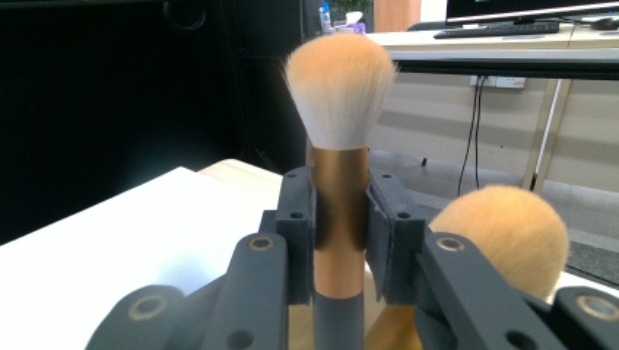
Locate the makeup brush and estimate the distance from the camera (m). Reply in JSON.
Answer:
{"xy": [339, 146], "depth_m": 0.074}

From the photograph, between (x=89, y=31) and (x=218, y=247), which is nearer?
(x=218, y=247)

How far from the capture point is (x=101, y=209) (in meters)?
0.48

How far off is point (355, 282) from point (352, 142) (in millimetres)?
42

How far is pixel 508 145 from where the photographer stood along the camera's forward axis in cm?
119.4

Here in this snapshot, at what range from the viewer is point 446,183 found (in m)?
1.64

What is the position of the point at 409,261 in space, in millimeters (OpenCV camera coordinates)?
(23, 20, 73)

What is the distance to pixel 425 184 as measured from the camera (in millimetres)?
1662

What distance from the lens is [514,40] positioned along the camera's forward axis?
109.1cm

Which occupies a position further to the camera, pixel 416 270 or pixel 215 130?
pixel 215 130

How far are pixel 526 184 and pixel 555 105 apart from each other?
317 mm

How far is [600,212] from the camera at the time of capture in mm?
1292

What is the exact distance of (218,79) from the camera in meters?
1.54

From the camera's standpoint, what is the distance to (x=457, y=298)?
0.176ft

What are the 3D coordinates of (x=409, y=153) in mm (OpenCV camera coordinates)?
(469, -95, 1479)

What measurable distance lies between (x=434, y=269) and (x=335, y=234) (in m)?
0.03

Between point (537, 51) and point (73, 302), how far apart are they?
44.09 inches

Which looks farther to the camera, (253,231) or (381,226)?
(253,231)
